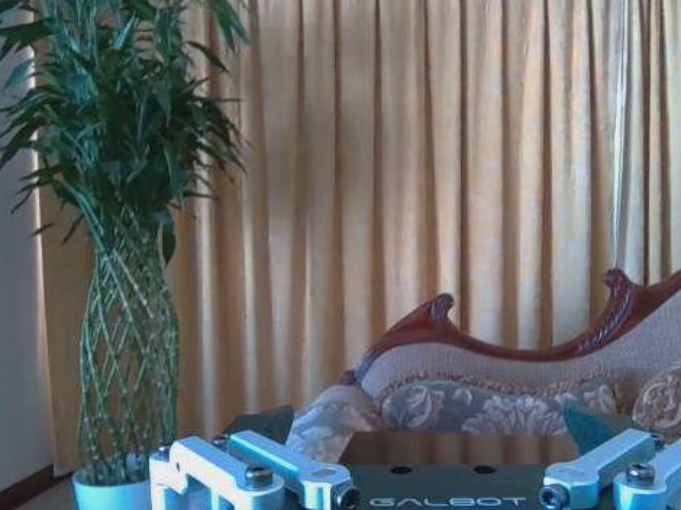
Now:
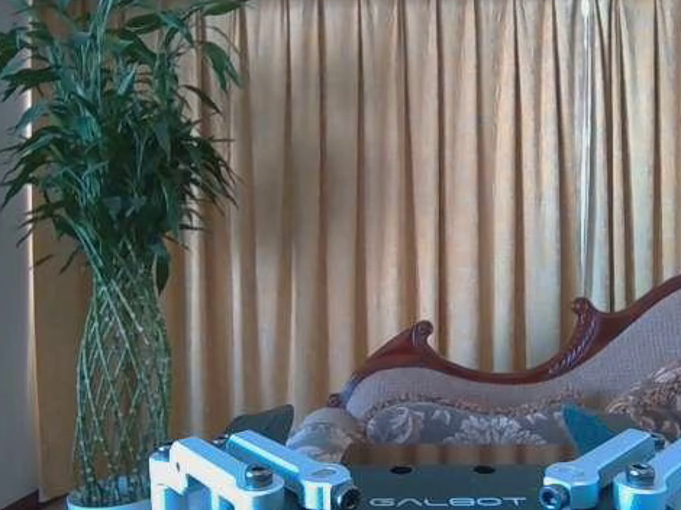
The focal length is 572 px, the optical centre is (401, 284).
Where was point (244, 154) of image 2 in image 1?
[254, 117]
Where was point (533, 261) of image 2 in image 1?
[562, 231]
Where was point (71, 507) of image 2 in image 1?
[77, 486]
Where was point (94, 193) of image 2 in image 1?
[93, 157]
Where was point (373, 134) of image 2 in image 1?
[391, 95]
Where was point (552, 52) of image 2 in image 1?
[585, 4]
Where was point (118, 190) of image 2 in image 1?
[117, 154]
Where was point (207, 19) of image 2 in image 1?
out of view
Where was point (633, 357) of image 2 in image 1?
[672, 333]
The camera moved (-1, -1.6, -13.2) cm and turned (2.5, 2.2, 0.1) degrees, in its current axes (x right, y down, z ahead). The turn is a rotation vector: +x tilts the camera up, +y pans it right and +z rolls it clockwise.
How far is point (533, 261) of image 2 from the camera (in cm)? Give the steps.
Match in image 1: (562, 231)
Lens distortion: small
Without the rotation = (562, 231) rotated by (-2.5, -2.2, -0.1) degrees = (538, 256)
Disparity in x = 538 - 533 = 5 px, too small to triangulate
Depth ~ 252.3 cm
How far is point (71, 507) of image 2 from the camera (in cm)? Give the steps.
Match in image 1: (77, 486)
Lens distortion: small
Without the rotation = (77, 486) rotated by (-2.5, -2.2, -0.1) degrees = (42, 520)
Disparity in x = 42 - 71 = -29 px
Pixels from centre = 42 - 401 = -359 px
Depth = (focal length * move right - pixels from centre * move ahead) / disparity = (572 * (-1) - (-359) * (-13.2)) / (-29) = (-572 - 4738.8) / (-29) = -5310.8 / (-29) = 183.1 cm
